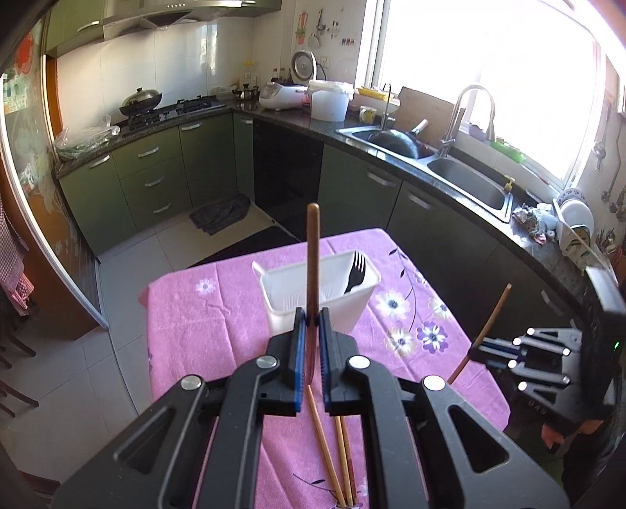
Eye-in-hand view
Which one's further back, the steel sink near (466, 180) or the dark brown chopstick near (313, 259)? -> the steel sink
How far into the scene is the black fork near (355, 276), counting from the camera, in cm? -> 33.1cm
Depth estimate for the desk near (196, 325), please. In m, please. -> 0.386m
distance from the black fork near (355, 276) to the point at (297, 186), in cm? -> 103.9cm
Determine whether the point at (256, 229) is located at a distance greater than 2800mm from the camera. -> nope
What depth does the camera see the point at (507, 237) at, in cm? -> 55.1cm
